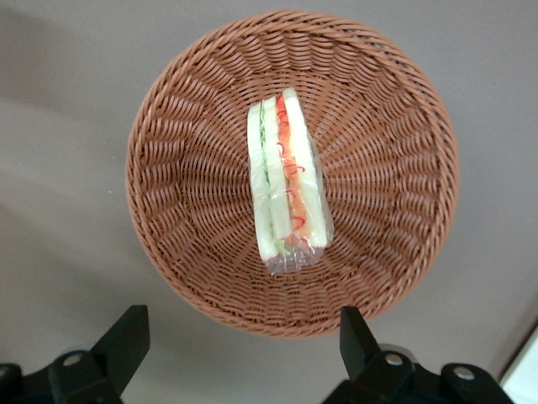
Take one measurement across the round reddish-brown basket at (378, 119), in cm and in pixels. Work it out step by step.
Real size ≈ 29.1 cm
Edge pixels: (137, 233), (447, 114)
Size in pixels = √((447 - 137)² + (233 - 114)²) = 332 px
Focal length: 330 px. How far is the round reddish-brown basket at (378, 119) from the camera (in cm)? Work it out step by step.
Depth = focal length × real size / size in pixels = 330 × 29.1 / 332 = 28.9 cm
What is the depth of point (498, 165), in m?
0.323
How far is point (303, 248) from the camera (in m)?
0.220
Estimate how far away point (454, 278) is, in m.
0.355
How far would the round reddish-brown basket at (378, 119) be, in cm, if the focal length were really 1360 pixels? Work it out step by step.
Depth = focal length × real size / size in pixels = 1360 × 29.1 / 332 = 119.2 cm
